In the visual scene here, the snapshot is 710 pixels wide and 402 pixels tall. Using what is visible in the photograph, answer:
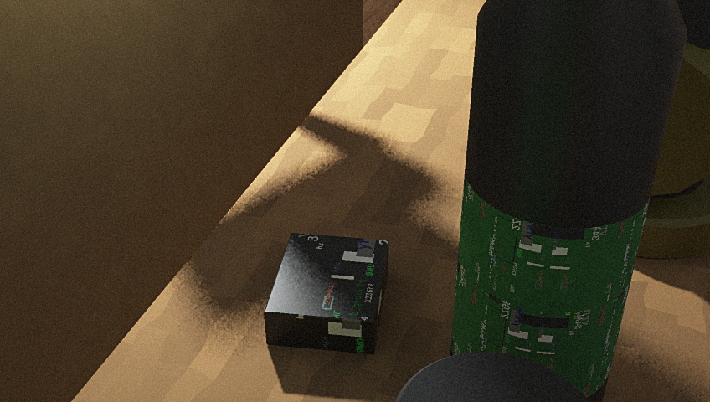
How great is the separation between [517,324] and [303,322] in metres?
0.155

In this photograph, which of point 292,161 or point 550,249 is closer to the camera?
point 550,249

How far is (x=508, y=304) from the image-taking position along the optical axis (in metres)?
0.400

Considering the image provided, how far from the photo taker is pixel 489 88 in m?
0.355

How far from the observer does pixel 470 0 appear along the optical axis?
40.04 inches

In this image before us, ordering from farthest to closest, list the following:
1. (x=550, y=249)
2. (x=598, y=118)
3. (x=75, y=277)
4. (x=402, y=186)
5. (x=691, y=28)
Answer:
(x=75, y=277), (x=402, y=186), (x=691, y=28), (x=550, y=249), (x=598, y=118)

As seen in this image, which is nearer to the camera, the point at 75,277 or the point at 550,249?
the point at 550,249

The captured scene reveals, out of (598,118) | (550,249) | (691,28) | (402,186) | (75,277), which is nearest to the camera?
(598,118)

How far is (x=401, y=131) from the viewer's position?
0.750 meters

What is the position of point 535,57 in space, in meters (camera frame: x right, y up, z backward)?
(0.071, 0.057, -0.329)

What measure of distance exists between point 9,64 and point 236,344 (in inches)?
16.05

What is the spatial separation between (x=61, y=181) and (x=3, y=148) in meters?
0.099

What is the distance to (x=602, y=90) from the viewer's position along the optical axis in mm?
328

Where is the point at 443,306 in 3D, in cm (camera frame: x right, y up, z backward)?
(5.9, -7.1, -55.5)

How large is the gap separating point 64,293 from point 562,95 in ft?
2.379

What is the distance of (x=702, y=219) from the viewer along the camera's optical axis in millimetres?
578

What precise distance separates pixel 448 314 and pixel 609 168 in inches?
8.77

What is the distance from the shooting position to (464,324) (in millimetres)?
435

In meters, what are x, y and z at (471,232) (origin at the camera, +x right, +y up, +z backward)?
(0.056, -0.015, -0.402)

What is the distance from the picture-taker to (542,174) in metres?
0.354

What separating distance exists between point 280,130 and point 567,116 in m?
1.115

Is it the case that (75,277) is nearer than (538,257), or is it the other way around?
(538,257)

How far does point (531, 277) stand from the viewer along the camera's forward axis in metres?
0.385
